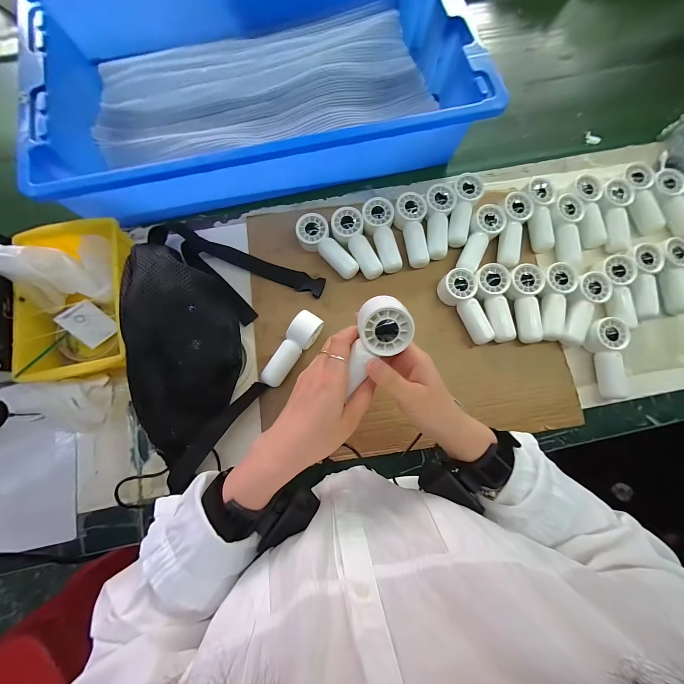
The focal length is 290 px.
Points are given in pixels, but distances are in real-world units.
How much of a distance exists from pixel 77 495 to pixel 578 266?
761 millimetres

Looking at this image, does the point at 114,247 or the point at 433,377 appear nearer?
the point at 433,377

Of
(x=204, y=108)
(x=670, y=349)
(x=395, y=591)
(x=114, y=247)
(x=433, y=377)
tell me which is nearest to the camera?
(x=395, y=591)

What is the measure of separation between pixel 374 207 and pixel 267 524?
42.0 cm

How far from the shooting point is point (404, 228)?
0.438m

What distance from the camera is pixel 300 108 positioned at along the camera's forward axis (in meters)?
0.526

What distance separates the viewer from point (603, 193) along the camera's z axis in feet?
1.459

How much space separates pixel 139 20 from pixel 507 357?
82.1 centimetres

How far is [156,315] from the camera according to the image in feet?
1.048

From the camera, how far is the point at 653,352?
16.57 inches

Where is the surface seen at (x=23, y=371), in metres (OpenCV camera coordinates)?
(-0.379, 0.036, 0.345)

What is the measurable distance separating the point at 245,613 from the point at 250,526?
2.12 inches

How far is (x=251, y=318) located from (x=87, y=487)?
30.3 centimetres

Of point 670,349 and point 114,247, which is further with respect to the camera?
point 670,349

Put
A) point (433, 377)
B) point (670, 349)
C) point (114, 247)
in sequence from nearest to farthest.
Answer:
1. point (433, 377)
2. point (114, 247)
3. point (670, 349)

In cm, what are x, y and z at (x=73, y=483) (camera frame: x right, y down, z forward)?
(-35.0, 18.4, 37.9)

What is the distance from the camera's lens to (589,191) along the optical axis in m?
0.446

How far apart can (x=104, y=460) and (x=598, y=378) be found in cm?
68.4

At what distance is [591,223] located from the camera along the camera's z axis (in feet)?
1.438

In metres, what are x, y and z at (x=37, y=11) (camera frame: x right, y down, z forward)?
(-0.441, -0.479, 0.421)

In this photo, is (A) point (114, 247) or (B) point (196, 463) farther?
(A) point (114, 247)

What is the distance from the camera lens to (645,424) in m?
0.406

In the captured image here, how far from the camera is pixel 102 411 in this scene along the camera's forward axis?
0.390m
